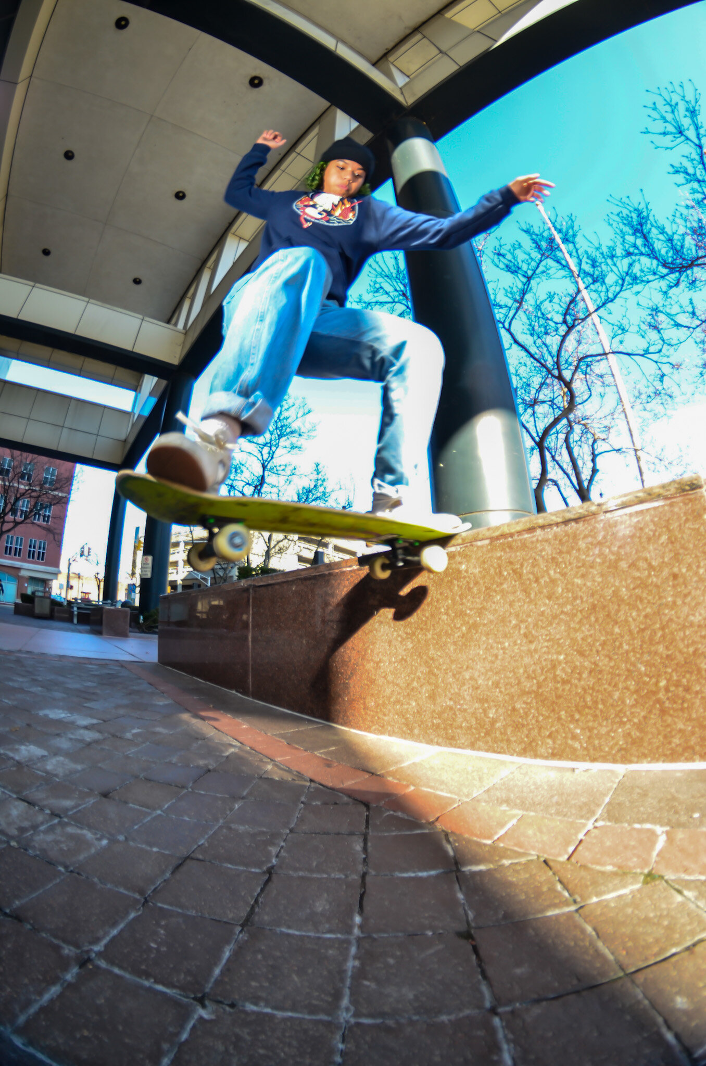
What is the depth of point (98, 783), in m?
1.741
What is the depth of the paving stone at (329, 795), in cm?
176.5
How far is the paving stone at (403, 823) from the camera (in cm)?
154.1
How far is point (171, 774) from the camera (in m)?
1.875
